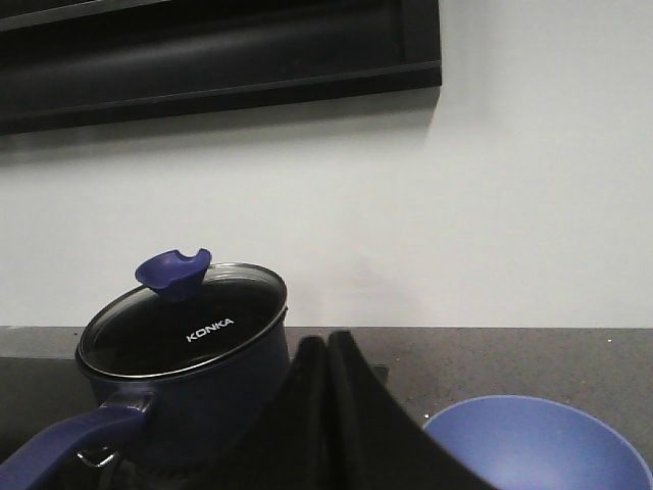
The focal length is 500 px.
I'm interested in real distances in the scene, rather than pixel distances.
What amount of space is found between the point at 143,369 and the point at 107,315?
0.111 m

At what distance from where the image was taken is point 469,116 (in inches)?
22.26

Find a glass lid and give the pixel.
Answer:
[183, 323]

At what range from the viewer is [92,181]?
70.7 centimetres

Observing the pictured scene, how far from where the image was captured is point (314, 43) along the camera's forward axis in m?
0.526

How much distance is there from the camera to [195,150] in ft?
2.148

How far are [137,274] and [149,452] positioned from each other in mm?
138

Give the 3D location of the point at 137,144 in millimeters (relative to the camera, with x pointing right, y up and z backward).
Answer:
(-258, 120, -672)

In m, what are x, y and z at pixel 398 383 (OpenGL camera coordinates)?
(0.075, -0.165, -0.555)

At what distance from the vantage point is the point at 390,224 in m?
0.635

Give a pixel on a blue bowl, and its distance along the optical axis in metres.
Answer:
[542, 445], 0.387 metres

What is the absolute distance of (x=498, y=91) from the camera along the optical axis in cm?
54.9

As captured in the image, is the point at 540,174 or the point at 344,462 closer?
the point at 344,462

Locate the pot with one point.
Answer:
(194, 392)

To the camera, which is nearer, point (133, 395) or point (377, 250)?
point (133, 395)

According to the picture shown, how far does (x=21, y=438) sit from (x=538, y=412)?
531 millimetres

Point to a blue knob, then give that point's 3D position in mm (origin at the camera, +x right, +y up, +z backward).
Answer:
(174,272), at (-128, -31, -412)

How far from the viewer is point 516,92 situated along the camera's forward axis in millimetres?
545

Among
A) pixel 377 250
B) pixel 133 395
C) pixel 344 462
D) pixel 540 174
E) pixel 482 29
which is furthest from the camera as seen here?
pixel 377 250

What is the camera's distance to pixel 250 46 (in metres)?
0.543

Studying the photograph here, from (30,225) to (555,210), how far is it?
0.735 m
